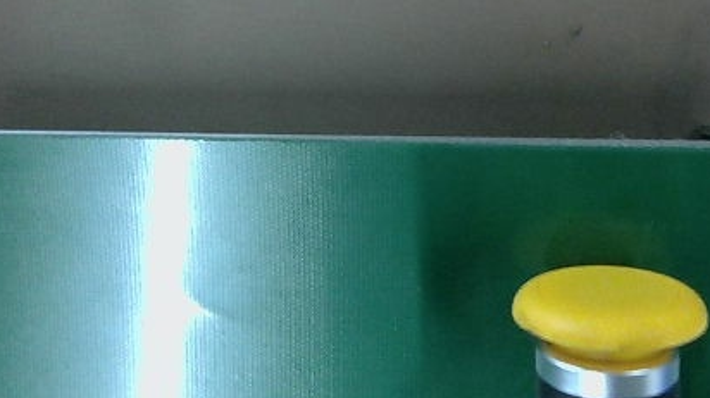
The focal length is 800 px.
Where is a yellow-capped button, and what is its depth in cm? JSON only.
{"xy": [614, 319], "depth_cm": 16.2}
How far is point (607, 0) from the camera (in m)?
0.248
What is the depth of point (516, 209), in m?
0.182
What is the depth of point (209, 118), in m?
0.259
